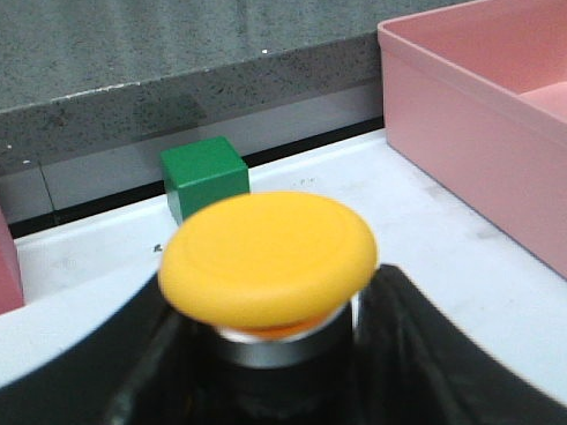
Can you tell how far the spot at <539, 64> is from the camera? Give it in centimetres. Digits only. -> 51.6
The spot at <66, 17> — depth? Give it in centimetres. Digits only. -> 49.3
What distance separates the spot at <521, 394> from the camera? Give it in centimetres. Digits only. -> 7.4
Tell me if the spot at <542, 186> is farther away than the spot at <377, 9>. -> no
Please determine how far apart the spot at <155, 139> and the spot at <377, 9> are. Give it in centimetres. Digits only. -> 22.6
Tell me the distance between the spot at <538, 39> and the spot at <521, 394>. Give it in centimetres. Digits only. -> 50.0
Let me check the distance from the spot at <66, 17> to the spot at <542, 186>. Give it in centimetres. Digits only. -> 41.0
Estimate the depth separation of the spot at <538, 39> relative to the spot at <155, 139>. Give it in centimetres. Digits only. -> 9.3
